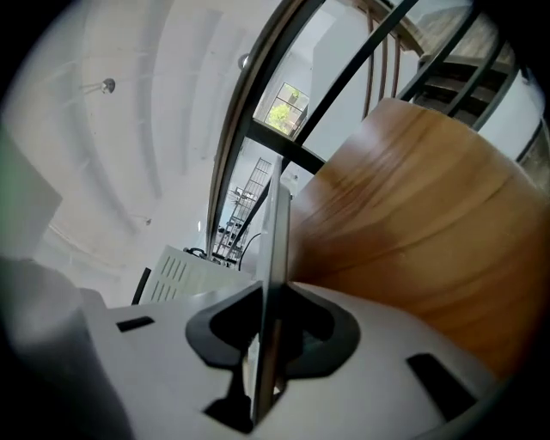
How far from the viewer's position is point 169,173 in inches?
147.96

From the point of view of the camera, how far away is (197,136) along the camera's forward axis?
400.2 cm

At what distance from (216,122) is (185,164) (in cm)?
220.1

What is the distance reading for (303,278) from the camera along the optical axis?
186mm

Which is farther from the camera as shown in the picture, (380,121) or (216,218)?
(216,218)

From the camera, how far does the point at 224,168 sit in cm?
47.4

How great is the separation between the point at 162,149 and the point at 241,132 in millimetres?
4551

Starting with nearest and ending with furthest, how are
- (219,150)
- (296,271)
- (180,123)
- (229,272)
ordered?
(296,271)
(229,272)
(219,150)
(180,123)

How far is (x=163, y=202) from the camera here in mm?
4035

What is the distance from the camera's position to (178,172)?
4150mm

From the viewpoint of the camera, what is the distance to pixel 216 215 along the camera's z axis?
72.6cm

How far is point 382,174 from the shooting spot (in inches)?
4.89

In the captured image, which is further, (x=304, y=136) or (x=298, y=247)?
(x=304, y=136)

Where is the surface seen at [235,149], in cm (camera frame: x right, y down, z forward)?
(-13.6, -23.9, 40.6)

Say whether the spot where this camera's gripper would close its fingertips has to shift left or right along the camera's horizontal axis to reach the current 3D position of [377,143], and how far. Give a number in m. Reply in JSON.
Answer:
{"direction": "right", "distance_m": 0.155}

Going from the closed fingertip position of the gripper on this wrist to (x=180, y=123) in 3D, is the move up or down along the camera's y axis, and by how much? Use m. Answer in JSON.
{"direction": "up", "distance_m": 2.999}

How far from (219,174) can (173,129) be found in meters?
4.465

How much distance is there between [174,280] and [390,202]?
16.27 inches

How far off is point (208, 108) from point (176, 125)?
55.59 inches

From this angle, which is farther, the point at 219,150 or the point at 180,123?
the point at 180,123

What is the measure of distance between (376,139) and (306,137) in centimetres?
26.2

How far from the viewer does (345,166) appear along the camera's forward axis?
0.198m

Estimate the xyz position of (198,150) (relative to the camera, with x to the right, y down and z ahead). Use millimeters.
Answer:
(-3147, -2822, 4605)

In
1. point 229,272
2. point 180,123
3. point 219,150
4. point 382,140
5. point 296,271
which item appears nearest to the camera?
point 382,140

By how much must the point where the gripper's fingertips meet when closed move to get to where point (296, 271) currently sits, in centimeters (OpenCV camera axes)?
(4.4, 4.0, 10.7)

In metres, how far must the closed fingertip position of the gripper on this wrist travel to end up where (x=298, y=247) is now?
0.142

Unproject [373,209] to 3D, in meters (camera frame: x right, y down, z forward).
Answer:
(0.110, -0.010, 0.124)
